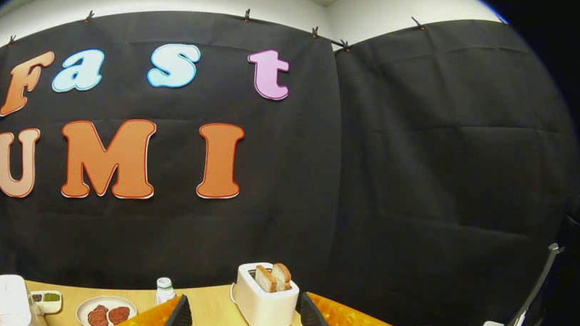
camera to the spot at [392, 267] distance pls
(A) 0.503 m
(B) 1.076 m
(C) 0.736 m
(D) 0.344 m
C
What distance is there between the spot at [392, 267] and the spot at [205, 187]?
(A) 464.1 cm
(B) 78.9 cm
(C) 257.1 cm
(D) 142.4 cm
B
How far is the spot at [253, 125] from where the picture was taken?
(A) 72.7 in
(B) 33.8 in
B
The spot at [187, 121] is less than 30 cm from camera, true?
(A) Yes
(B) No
B
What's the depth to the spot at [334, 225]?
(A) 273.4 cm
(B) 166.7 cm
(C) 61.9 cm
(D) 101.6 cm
D
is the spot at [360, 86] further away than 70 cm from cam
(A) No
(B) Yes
B
